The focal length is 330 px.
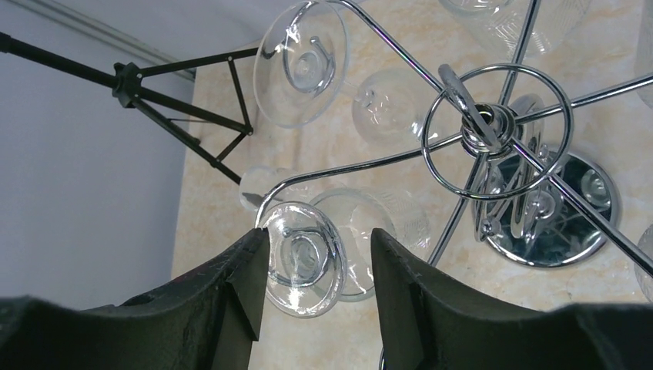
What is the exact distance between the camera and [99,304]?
2.413 ft

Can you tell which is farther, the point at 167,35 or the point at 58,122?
the point at 167,35

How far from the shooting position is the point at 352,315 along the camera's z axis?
515 millimetres

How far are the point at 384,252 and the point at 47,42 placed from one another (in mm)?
859

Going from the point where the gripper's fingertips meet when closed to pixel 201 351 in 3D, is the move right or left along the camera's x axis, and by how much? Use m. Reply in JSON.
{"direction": "left", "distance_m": 0.022}

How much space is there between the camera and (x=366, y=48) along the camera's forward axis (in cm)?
56.9

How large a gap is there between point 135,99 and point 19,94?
34.4 cm

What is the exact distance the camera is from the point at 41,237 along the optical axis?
25.67 inches

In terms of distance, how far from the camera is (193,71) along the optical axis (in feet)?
2.932

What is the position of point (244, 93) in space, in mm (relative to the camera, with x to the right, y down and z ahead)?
(-183, -208, 739)

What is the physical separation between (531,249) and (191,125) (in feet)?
2.557

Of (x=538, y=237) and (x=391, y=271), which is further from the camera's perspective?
(x=538, y=237)

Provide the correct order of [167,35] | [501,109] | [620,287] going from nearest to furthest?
[501,109], [620,287], [167,35]

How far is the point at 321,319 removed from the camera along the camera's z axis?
1.790ft

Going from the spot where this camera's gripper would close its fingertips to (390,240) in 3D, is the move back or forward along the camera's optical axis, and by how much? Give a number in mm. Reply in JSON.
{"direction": "back", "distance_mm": 27}

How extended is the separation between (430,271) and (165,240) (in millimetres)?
892

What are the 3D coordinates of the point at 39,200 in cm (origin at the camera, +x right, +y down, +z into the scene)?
(-56.8, 2.7, 65.1)

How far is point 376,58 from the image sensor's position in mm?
554

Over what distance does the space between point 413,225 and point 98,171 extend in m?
0.690

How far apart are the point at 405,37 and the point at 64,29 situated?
2.277 ft

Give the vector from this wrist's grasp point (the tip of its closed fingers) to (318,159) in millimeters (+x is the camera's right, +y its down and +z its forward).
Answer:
(-11, -69, 447)

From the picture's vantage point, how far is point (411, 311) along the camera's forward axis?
0.259ft

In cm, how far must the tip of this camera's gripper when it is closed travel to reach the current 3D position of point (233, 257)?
5.2

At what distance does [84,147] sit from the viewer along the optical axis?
2.339ft

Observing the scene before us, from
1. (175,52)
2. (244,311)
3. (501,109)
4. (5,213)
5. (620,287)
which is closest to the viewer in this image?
(244,311)

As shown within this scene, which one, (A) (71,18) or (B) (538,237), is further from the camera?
(A) (71,18)

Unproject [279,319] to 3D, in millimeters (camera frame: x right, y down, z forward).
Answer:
(-85, 237, 596)
